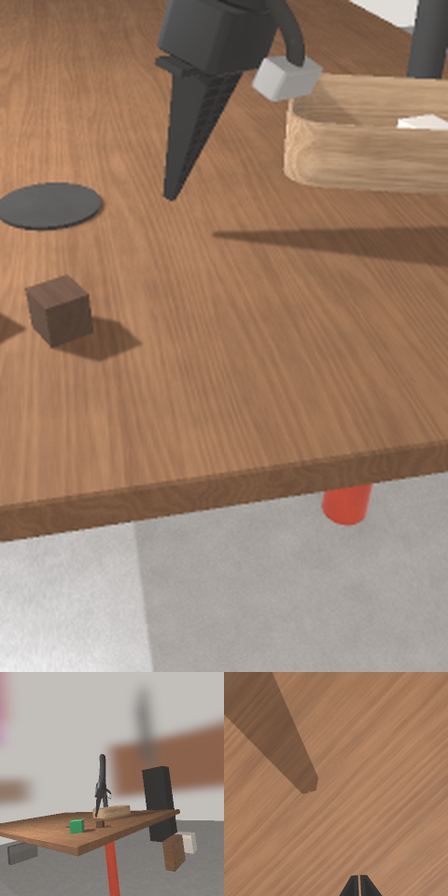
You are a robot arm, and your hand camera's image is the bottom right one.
[request] Give me the depth of point (x=289, y=767).
A: 63.0 centimeters
B: 30.0 centimeters
C: 14.2 centimeters
[reply] C
[request] Give me the depth of point (x=276, y=724).
A: 2.9 centimeters
B: 6.2 centimeters
C: 13.4 centimeters
D: 28.8 centimeters
[reply] C
[request] Give me the depth of point (x=419, y=779).
A: 15.2 centimeters
B: 30.9 centimeters
C: 62.8 centimeters
[reply] A
[request] Give me the depth of point (x=292, y=718).
A: 13.3 centimeters
B: 27.9 centimeters
[reply] A
[request] Give me the depth of point (x=265, y=696).
A: 12.9 centimeters
B: 8.8 centimeters
[reply] A
